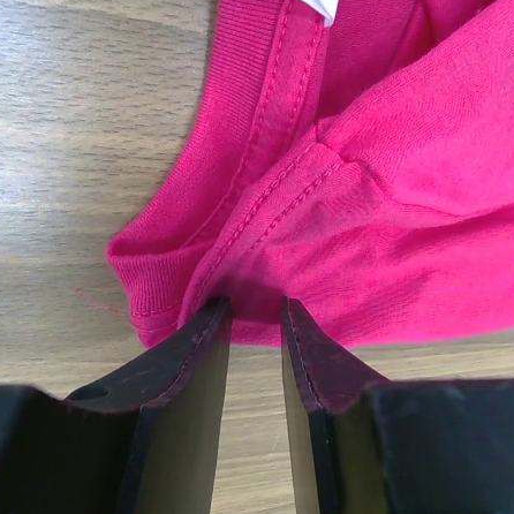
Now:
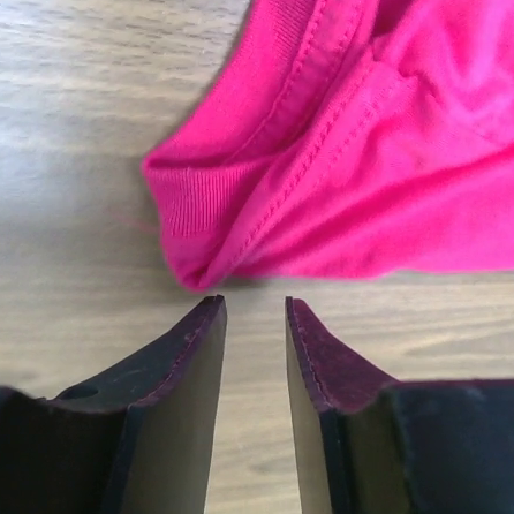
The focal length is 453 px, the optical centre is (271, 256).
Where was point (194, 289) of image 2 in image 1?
hidden
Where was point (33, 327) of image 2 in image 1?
hidden
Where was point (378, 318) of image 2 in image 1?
hidden
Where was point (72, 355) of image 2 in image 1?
hidden
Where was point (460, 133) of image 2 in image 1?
[407, 226]
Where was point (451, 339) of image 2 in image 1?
hidden
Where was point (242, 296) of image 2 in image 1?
hidden
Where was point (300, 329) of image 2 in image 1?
on the gripper
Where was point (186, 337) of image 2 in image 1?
on the gripper
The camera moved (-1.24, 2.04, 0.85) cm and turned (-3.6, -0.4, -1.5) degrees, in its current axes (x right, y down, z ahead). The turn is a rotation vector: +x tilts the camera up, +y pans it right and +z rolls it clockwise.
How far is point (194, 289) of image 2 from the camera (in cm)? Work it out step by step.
Same point in image 1: hidden, so can't triangulate
Depth by eye: about 14.7 cm
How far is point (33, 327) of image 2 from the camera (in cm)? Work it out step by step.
Same point in image 1: hidden, so can't triangulate
Depth by eye: about 14.5 cm
